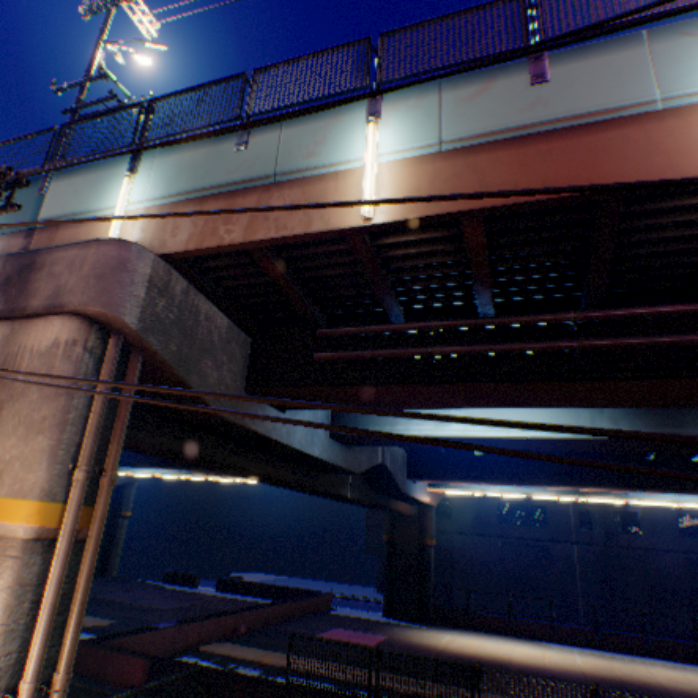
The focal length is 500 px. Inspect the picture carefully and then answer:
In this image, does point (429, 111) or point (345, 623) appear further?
point (345, 623)

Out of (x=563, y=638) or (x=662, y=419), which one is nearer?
(x=662, y=419)

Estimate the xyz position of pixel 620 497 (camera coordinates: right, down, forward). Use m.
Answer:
(14.02, 7.59, 27.78)

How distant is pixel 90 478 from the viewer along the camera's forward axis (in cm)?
741

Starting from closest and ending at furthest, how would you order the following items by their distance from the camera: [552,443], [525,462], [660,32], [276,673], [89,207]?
[660,32] → [89,207] → [552,443] → [276,673] → [525,462]

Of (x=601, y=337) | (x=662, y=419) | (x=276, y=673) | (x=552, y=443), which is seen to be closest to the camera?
(x=601, y=337)

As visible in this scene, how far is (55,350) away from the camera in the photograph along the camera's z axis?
7676mm

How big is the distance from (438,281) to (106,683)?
15.6 meters

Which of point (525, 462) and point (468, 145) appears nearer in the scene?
point (468, 145)

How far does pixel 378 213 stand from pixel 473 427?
29.5ft

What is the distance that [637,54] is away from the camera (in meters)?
6.99

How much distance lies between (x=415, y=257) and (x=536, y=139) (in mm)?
2686

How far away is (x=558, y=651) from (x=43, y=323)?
30.2 metres

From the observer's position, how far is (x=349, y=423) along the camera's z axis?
16026mm

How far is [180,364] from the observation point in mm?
9095

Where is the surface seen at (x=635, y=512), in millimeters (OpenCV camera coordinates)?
(22378, 12677, 42059)

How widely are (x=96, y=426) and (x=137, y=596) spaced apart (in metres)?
29.8

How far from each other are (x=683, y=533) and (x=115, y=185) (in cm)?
4561

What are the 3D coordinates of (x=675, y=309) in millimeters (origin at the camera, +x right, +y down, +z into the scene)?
(5397, -698, 8734)

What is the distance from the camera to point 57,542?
7.28m

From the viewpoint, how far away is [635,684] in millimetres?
22627

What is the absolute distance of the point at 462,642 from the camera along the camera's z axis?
28.0 m

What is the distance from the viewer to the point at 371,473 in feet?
77.1
